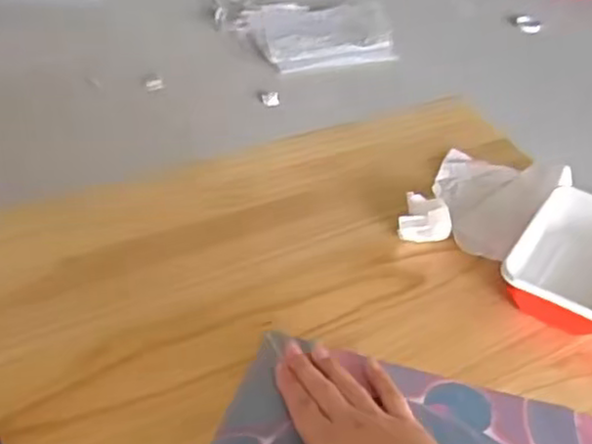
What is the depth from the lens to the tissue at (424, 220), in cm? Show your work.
Edges: (397, 220), (451, 220)
Physical size parallel to the image plane ≈ 5.5 cm
Size in pixels = 451 - 397 = 54 px
Focal length ≈ 700 px
Distance = focal length · physical size / size in pixels = 700 · 5.5 / 54 = 71.3 cm
